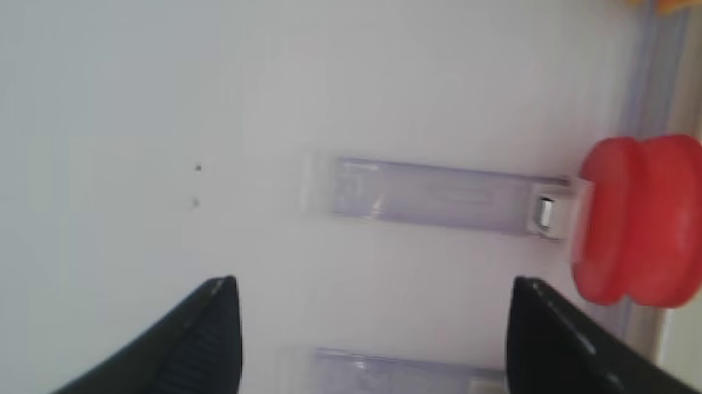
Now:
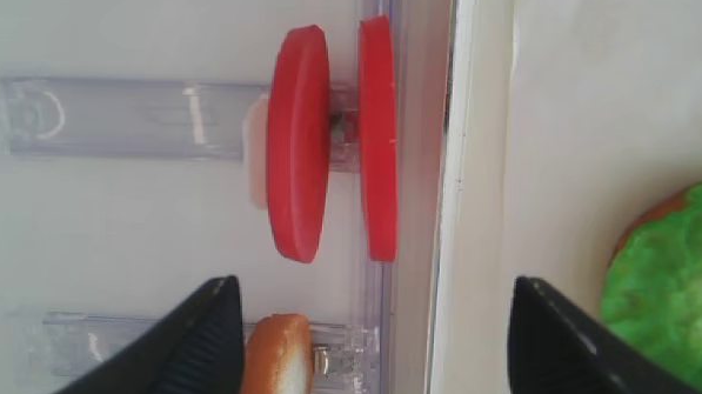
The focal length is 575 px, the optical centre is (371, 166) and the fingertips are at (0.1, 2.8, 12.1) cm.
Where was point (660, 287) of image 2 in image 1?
out of view
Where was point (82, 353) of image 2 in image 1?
[340, 386]
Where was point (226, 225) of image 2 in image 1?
[493, 285]
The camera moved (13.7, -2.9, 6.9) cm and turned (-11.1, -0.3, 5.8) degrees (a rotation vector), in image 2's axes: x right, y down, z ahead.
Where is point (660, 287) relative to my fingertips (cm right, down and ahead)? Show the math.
Match in image 1: out of view, so can't triangulate
Depth by eye ≈ 23.8 cm
Right of the camera ≈ 11.8 cm
Down from the camera ≈ 5.0 cm
Offset = (right, down, depth) - fingertips = (11.8, 5.0, 23.8) - (0.1, 2.8, 12.1) = (11.7, 2.2, 11.7) cm
Between the fingers? no
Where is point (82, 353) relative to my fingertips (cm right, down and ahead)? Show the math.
Match in image 1: (340, 386)
Lens distortion: small
Corrected for the turn = (340, 386) rotated by (11.1, 0.3, -5.8) degrees = (360, 268)
Disparity in x = 360 - 82 = 278 px
Pixels from centre = 360 - 371 = -11 px
Depth = (focal length × move right - pixels from centre × move ahead) / disparity = (575 × 13.7 - (-11) × 6.9) / 278 = (7877.5 - (-75.9)) / 278 = 7953.4 / 278 = 28.6 cm
Right of the camera ≈ -14.2 cm
Down from the camera ≈ 9.2 cm
Offset = (right, down, depth) - fingertips = (-14.2, 9.2, 28.6) - (0.1, 2.8, 12.1) = (-14.3, 6.4, 16.5) cm
Between the fingers? no
